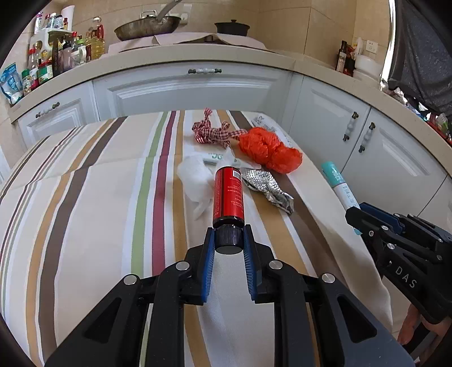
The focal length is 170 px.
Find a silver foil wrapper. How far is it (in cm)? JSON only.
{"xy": [268, 189], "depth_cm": 18.7}
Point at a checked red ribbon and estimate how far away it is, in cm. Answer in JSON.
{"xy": [215, 133], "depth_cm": 25.3}
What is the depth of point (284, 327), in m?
0.043
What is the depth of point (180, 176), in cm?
16.9
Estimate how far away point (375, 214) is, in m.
0.127
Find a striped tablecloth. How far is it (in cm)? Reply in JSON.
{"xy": [93, 198], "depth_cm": 16.6}
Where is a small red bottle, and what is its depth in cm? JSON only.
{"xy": [228, 195], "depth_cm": 12.7}
